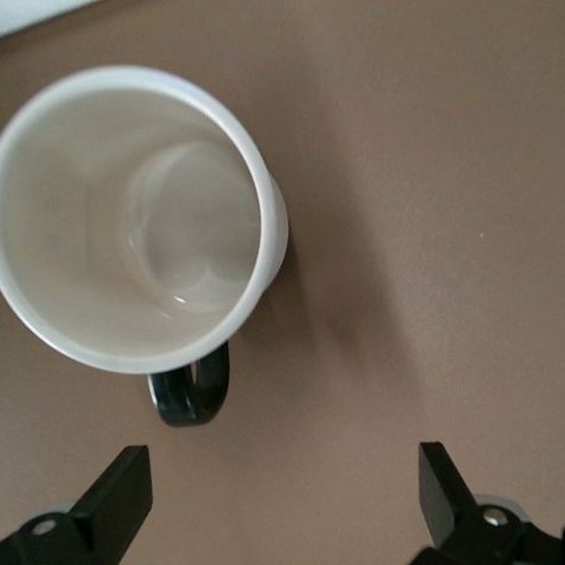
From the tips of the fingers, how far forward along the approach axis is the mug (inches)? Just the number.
3.0
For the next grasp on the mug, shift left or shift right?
left
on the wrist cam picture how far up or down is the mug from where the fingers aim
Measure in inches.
up 3.3
